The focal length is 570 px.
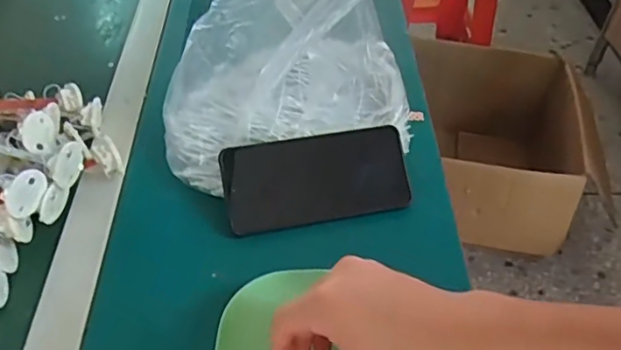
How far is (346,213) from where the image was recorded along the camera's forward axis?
513 millimetres

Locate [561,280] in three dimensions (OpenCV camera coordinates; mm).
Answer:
(602, 254, 1362)

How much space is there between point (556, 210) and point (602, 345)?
0.96 metres

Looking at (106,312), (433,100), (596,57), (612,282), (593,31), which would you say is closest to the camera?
(106,312)

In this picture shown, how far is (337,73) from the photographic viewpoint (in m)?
0.57

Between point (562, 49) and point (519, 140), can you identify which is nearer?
point (519, 140)

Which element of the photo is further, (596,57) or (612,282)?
(596,57)

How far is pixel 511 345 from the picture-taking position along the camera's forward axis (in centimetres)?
31.2

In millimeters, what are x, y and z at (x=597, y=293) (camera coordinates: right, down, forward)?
(683, 282, 1347)

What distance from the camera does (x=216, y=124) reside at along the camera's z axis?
1.756 feet

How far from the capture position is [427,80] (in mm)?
1541

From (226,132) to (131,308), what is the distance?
178 millimetres

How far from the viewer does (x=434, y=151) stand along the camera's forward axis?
56.0 centimetres

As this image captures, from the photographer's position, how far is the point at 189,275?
463 millimetres

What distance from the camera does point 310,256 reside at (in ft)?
1.59

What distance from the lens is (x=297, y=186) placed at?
0.51m

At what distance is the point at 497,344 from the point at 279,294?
170mm

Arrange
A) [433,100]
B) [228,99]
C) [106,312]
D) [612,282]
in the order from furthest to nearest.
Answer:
[433,100], [612,282], [228,99], [106,312]

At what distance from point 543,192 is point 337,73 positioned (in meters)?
0.79

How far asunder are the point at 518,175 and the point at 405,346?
0.94 m

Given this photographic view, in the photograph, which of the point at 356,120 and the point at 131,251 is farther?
the point at 356,120

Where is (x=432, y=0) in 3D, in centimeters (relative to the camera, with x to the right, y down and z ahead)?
(39.8, -57.2, 186.7)

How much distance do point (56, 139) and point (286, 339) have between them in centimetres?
29.3
